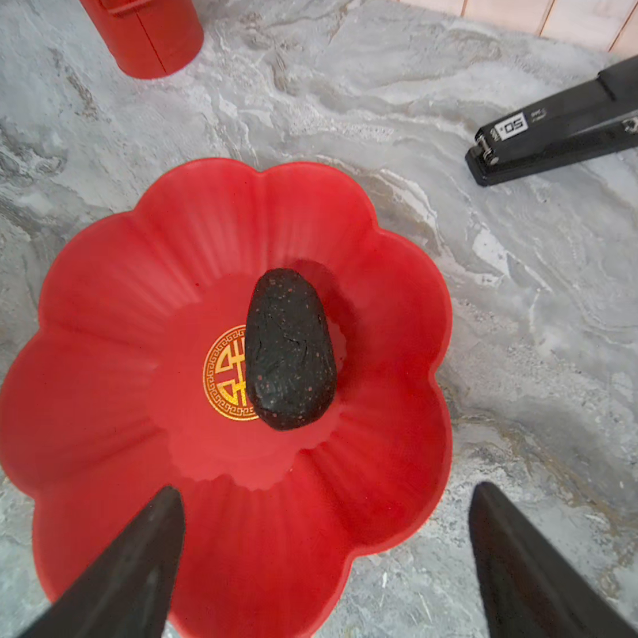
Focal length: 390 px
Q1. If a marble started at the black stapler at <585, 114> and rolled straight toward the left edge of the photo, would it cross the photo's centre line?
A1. Yes

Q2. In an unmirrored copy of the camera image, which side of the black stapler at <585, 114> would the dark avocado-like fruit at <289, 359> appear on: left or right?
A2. Left

